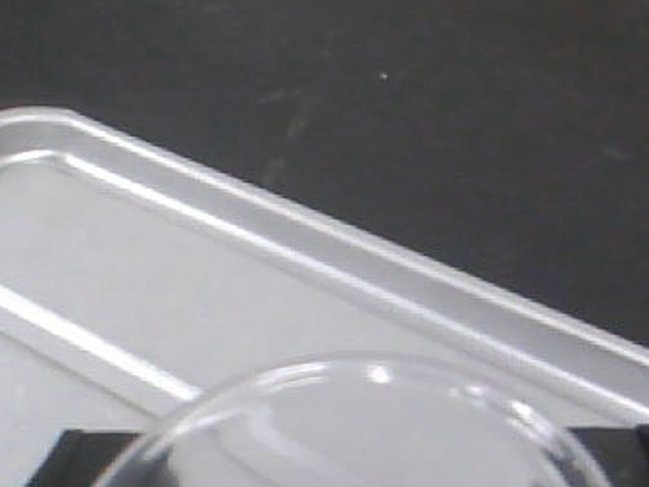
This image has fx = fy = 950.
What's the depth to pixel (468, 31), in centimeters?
around 29.9cm
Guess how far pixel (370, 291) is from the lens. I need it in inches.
around 7.8in
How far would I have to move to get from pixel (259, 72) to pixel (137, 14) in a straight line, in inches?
around 2.0in
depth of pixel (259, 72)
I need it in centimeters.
around 27.4cm
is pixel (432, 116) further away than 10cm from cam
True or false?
true
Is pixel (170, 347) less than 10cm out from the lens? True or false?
false
